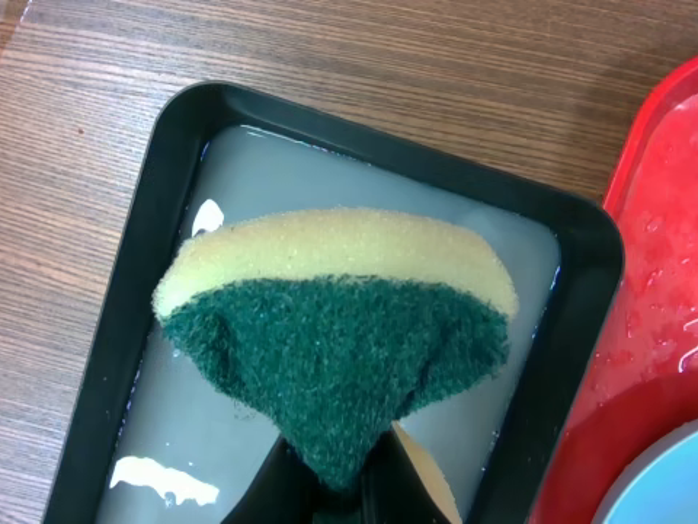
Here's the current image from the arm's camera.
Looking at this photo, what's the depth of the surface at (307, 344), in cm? Depth: 6.2 centimeters.
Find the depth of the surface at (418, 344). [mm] About 63 millimeters.
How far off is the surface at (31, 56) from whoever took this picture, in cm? I'd say 22.5 centimeters.
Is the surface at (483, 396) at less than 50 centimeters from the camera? Yes.
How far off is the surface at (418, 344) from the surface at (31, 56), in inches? Best guess: 10.1 inches.
